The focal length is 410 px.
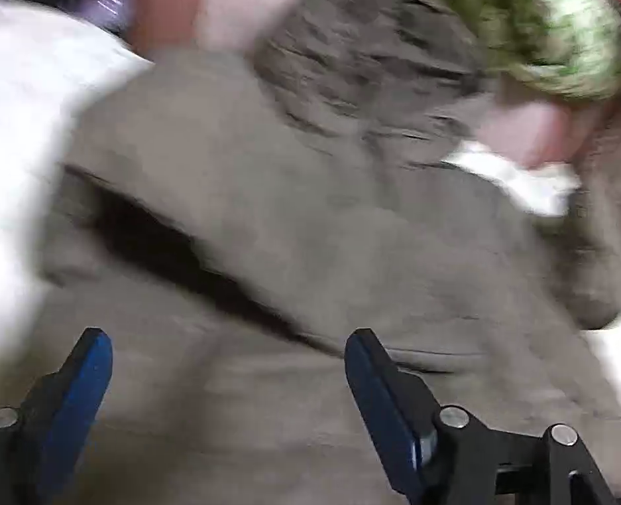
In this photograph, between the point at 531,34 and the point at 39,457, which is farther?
the point at 531,34

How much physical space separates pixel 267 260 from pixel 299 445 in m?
0.108

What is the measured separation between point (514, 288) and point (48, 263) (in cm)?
40.2

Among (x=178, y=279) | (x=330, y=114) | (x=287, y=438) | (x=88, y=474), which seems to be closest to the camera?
(x=88, y=474)

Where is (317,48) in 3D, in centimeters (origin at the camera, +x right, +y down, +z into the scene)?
(1.4, -20.5, 37.9)

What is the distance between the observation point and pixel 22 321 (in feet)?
0.575

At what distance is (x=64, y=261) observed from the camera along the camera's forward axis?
0.203 m

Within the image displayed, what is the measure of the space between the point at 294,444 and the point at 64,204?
0.191 meters

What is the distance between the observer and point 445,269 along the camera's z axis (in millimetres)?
350

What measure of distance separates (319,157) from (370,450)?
260 mm

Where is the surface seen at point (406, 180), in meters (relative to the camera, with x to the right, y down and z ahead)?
(0.101, -0.072, 0.411)

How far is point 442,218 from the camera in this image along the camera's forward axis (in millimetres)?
399

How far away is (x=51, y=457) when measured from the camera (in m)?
0.061

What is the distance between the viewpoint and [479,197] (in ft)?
1.496

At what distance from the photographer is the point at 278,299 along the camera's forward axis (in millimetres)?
241

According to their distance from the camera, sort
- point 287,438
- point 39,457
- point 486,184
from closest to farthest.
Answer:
point 39,457 < point 287,438 < point 486,184

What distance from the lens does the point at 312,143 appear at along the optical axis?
382 millimetres

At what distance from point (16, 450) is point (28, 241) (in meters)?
0.226

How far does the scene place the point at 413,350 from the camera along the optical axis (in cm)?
27.1

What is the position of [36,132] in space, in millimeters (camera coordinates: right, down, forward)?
(-243, -108, 295)

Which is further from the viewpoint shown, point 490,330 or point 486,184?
point 486,184

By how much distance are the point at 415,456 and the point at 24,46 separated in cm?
54.3

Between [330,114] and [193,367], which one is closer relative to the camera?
[193,367]
